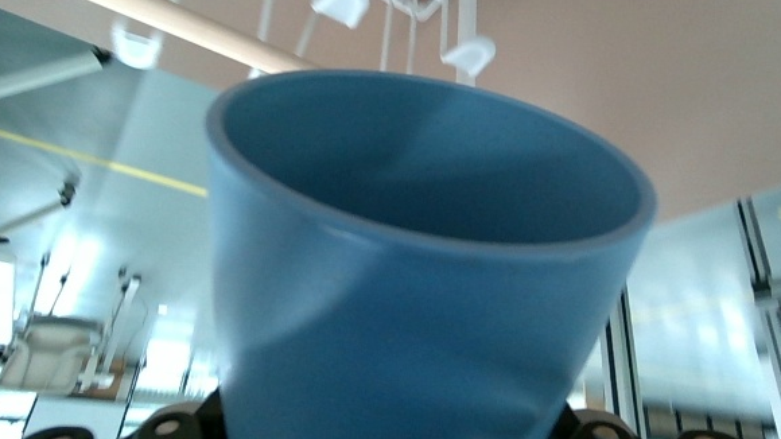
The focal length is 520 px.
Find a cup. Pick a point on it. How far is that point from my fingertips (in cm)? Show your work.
Where the fingertips would meet: pixel (392, 363), depth ≈ 16.4 cm
Cup: pixel (428, 240), depth ≈ 7.0 cm
Ahead = object depth − fingertip depth = 7.0 − 16.4 = -9.4 cm
Right of the fingertips ≈ 1.1 cm
Down from the fingertips ≈ -5.2 cm
Straight-line distance = √(ahead² + right² + down²) = √((-9.4)² + 1.1² + (-5.2)²) = 10.8 cm
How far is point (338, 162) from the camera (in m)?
0.130
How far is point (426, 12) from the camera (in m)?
0.444
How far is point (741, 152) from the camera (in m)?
0.633
